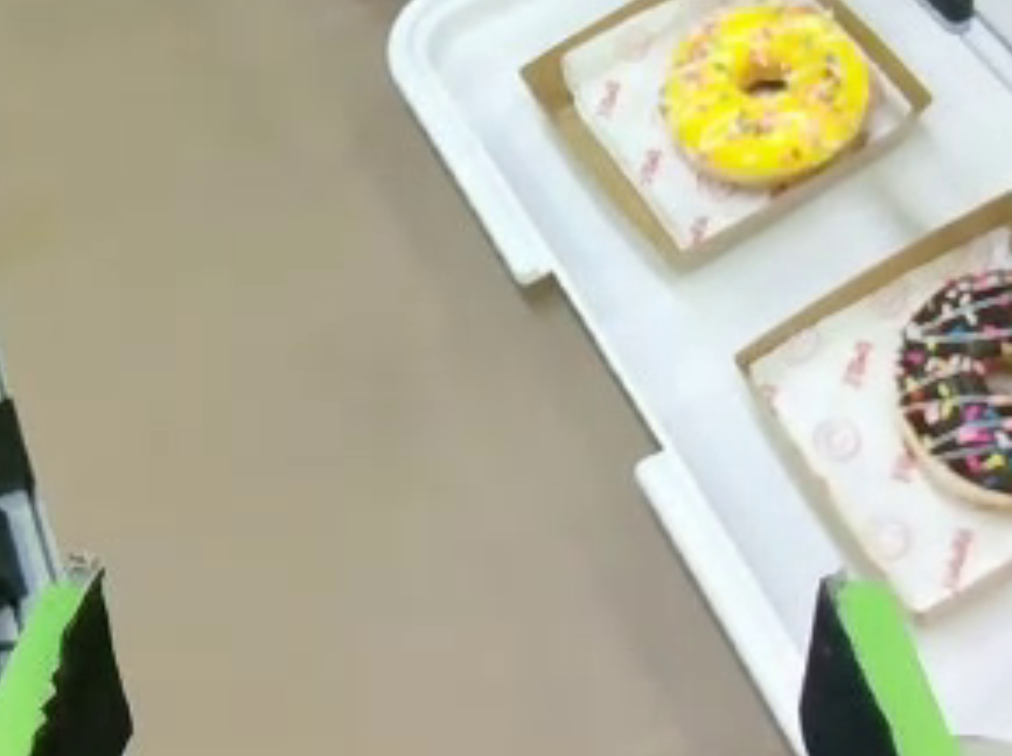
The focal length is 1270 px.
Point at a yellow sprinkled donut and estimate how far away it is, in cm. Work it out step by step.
Position in the image: (768, 82)
Endpoints: (663, 96), (866, 96)
Size in the image = 866 - 663 = 203 px
Physical size: about 9.2 cm
Depth = focal length * physical size / size in the image = 1270 * 9.2 / 203 = 57.6 cm
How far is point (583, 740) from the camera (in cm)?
45.6
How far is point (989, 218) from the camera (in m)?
0.49
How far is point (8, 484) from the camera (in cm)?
74.2
